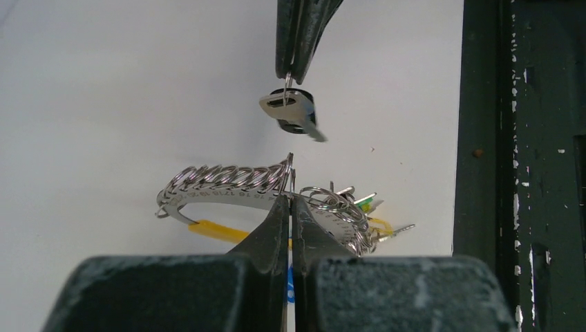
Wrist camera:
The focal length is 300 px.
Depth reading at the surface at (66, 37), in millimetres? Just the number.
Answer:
440
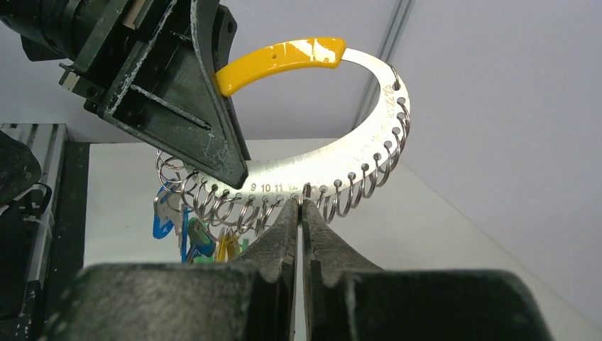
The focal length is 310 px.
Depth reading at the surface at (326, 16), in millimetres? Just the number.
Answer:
701
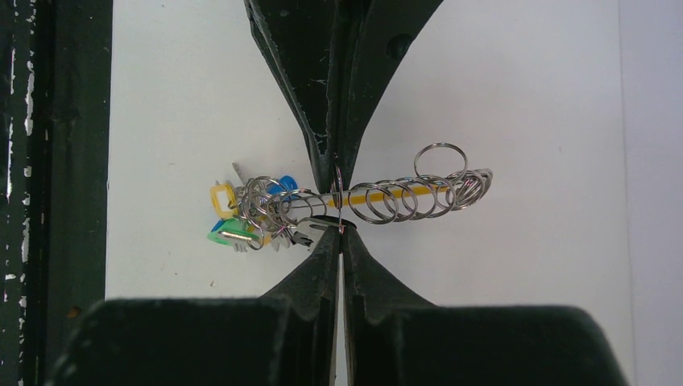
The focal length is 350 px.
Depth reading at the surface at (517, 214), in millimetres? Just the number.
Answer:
429
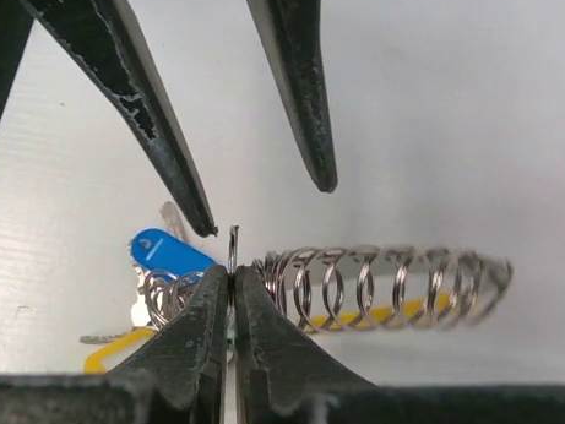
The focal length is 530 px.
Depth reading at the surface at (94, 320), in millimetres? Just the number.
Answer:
249
